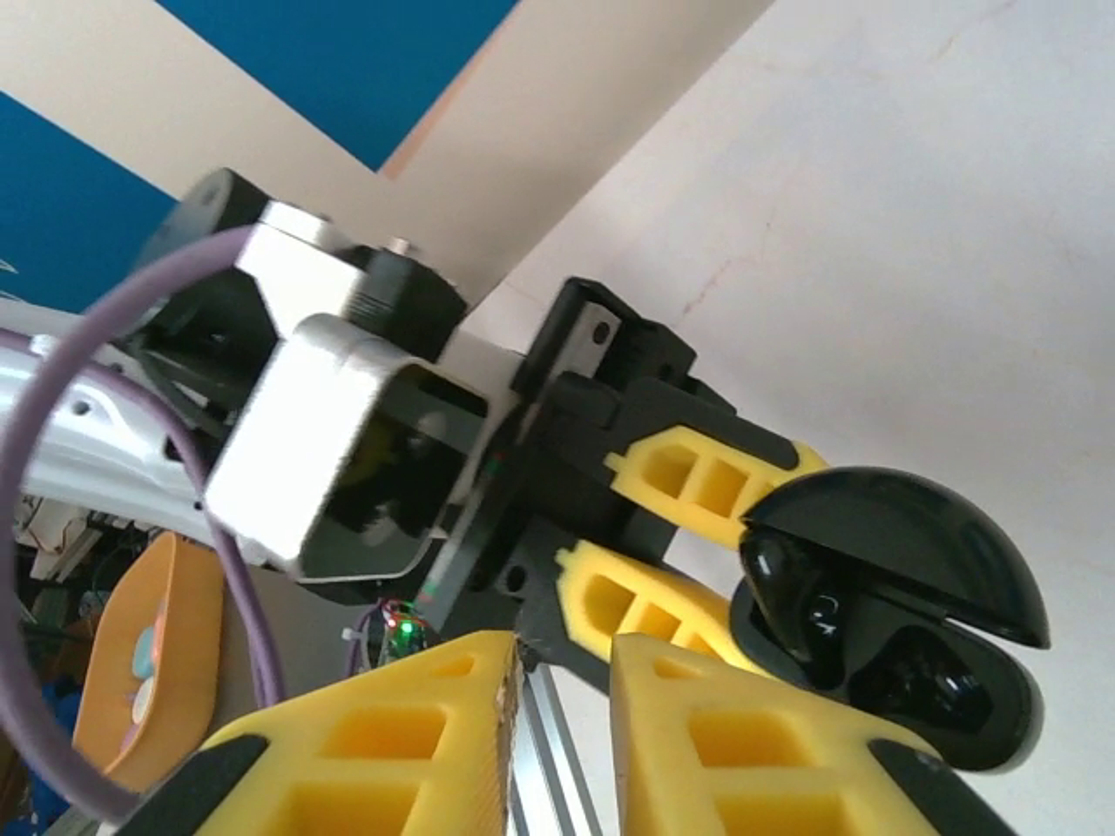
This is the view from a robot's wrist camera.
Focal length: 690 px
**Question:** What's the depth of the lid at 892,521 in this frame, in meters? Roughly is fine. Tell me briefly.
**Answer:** In camera coordinates, the lid at 892,521 has a depth of 0.10 m.

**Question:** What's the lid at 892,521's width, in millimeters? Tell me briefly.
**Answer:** The estimated width of the lid at 892,521 is 16 mm.

